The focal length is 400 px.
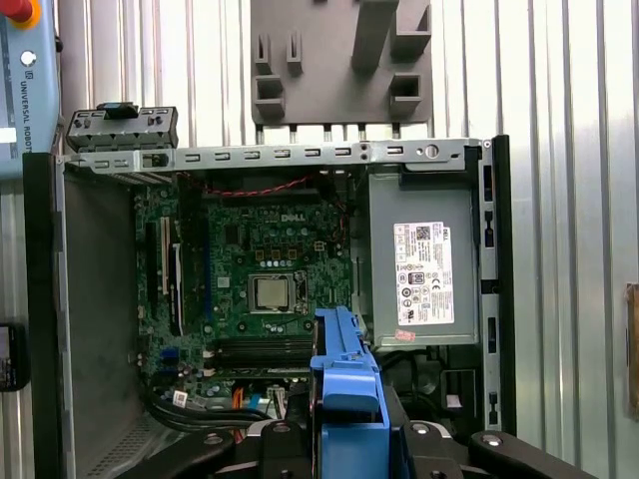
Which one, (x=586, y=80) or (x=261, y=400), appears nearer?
(x=261, y=400)

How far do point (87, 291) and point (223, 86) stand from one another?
0.27m

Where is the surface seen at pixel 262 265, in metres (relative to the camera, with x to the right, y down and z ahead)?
(-0.064, 0.024, 0.437)

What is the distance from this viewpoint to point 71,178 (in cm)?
31.0

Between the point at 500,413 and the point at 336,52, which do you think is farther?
the point at 336,52

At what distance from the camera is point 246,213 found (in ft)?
1.45

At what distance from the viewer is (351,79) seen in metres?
0.45

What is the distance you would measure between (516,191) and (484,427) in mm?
277

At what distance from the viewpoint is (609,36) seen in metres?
0.45

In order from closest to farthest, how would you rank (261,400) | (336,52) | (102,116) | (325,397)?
(325,397) < (102,116) < (261,400) < (336,52)

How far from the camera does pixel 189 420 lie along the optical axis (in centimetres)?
37.3

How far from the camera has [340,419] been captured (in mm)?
122

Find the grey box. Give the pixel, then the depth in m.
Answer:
(389, 200), 0.299 m

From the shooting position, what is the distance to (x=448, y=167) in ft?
0.94

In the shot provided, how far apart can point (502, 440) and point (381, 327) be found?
0.20 meters

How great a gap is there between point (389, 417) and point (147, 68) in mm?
483

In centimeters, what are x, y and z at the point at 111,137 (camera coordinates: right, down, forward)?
(-17.5, -9.0, 32.8)

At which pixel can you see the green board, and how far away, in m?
(271, 250), 0.440 m

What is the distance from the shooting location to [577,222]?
45.2cm
